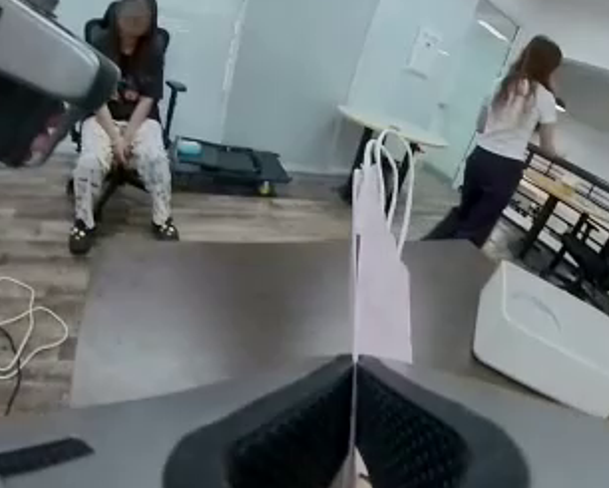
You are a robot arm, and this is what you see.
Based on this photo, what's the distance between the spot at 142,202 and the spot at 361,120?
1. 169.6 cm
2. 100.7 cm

1

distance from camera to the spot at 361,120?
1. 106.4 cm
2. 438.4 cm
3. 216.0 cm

3

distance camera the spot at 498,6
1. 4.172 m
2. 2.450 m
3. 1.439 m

2

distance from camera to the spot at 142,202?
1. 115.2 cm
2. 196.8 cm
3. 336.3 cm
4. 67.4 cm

2

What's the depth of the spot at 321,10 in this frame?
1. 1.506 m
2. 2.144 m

2

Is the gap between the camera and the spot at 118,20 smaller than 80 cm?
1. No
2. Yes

1

